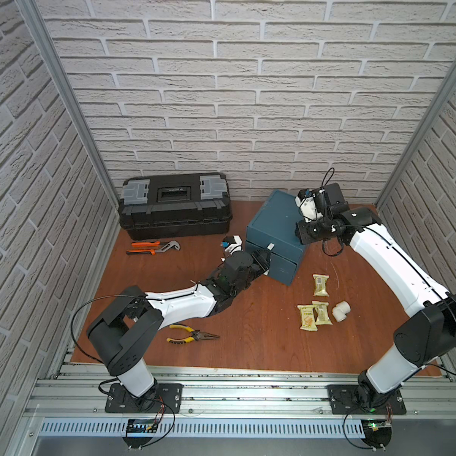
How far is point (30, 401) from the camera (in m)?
0.76
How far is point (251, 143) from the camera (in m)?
1.05
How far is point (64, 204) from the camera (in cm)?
89.1
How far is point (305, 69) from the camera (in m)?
0.84
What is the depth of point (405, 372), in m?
0.55
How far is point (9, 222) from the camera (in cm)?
66.7
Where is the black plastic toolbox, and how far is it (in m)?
(185, 205), 0.988 m
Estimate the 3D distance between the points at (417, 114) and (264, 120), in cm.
52.5
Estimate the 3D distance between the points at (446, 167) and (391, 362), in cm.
66.7
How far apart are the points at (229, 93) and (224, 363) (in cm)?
84.6
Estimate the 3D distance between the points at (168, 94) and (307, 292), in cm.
81.7
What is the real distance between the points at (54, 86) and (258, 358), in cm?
103.8
